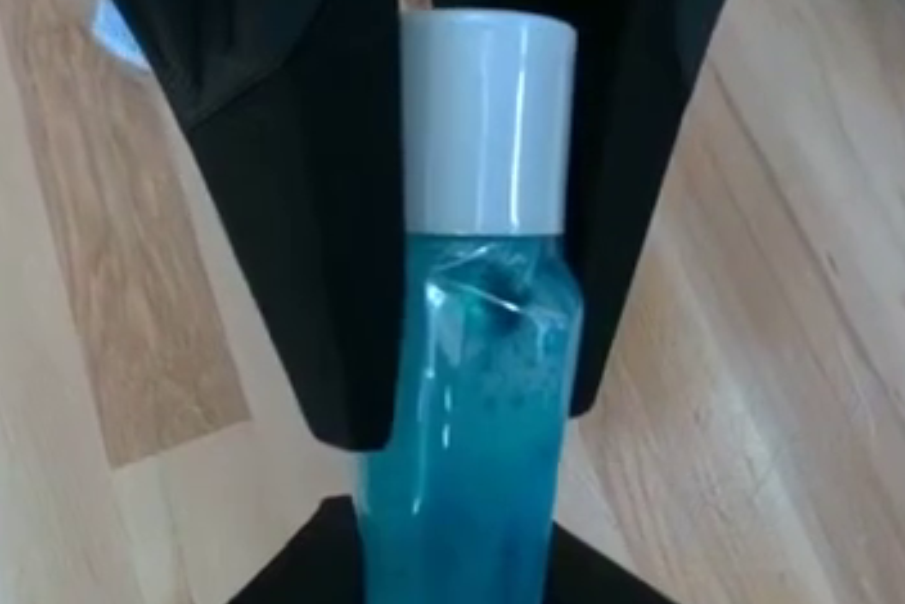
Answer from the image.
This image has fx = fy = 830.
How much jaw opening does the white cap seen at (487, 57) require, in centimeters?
It measures about 1.6 cm.
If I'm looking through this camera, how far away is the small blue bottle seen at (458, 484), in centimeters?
Roughly 7.9 cm from the viewpoint.
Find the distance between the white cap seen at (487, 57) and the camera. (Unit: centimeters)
Estimated at 7.2 cm.
